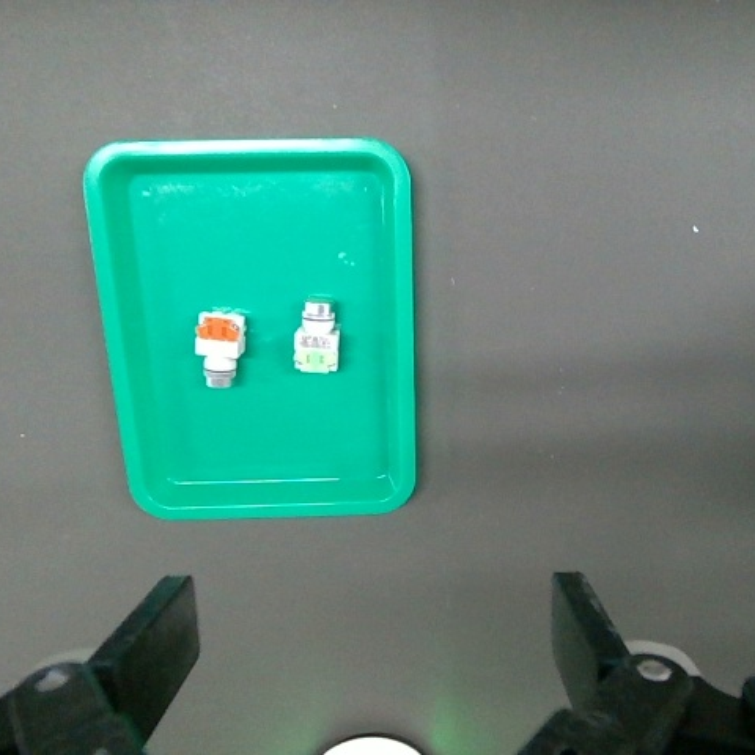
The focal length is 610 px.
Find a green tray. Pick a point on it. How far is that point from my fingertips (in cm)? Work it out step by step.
Where the fingertips would meet: pixel (377, 614), depth ≈ 16.4 cm
Green tray: pixel (250, 228), depth ≈ 52.6 cm
Forward = object depth - fingertip depth = 52.6 - 16.4 = 36.2 cm
Right of the fingertips ≈ -13.2 cm
Down from the fingertips ≈ -19.7 cm
Straight-line distance = √(forward² + right² + down²) = √(36.2² + (-13.2)² + (-19.7)²) = 43.3 cm
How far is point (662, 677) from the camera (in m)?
0.10
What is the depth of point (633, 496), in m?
0.61
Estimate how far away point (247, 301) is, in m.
0.54
